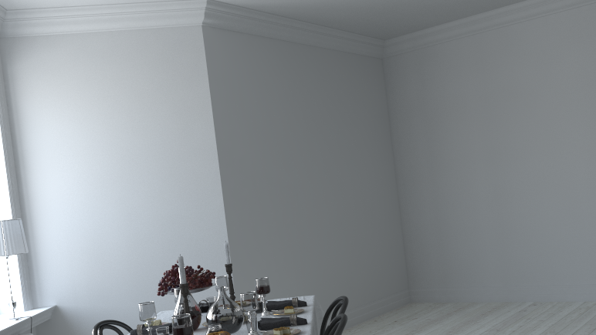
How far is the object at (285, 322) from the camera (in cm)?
353.0
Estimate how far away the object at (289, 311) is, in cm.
388.7
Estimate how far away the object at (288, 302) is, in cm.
413.2
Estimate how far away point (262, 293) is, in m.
3.89
